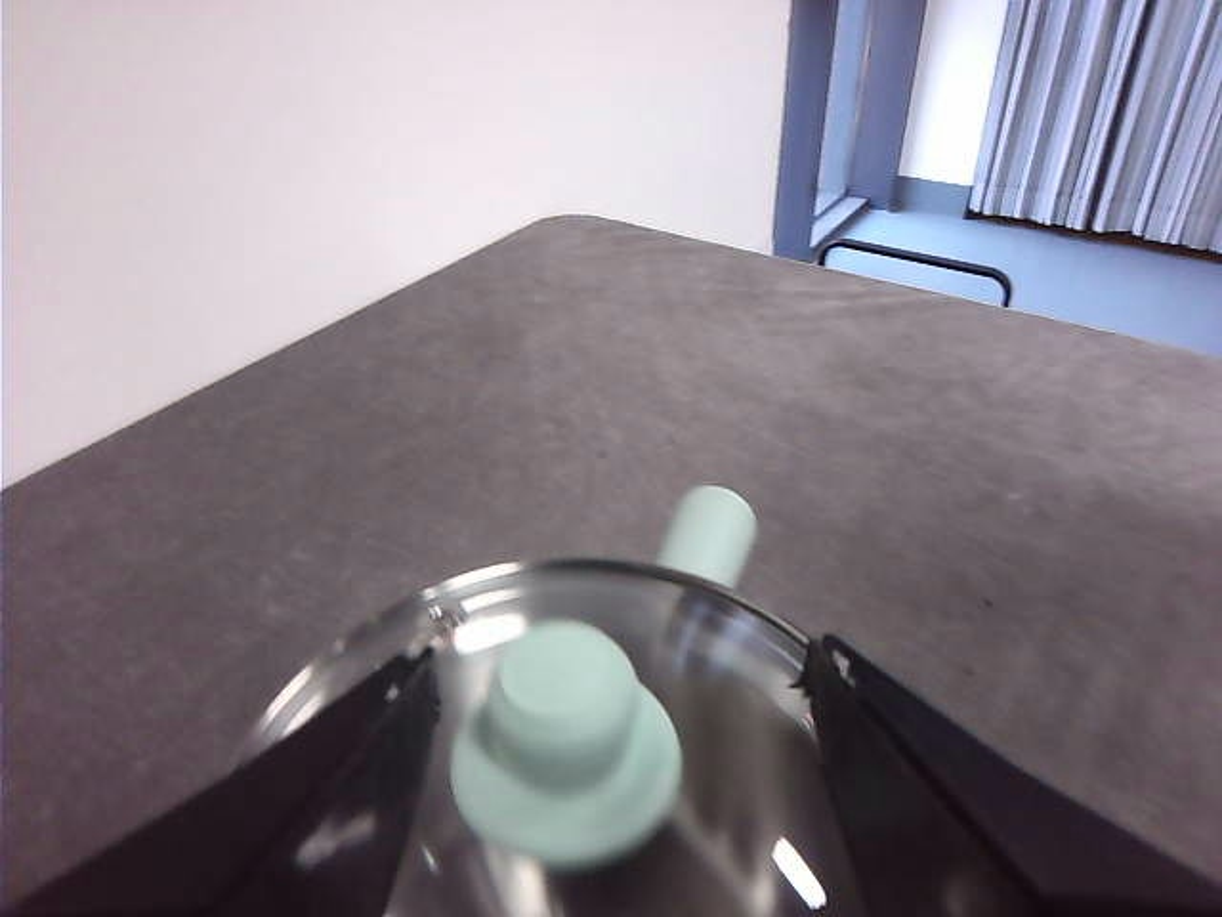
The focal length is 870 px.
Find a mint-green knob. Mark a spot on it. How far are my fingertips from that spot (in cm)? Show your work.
Where the fingertips would meet: at (632, 667), depth ≈ 12.3 cm
Mint-green knob: at (566, 765), depth ≈ 17.4 cm
Ahead = object depth - fingertip depth = 17.4 - 12.3 = 5.1 cm
Right of the fingertips ≈ -1.3 cm
Down from the fingertips ≈ 3.2 cm
Total distance = √(ahead² + right² + down²) = √(5.1² + (-1.3)² + 3.2²) = 6.2 cm
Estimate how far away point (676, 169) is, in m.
1.170
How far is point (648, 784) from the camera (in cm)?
18.3
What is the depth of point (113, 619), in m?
0.442
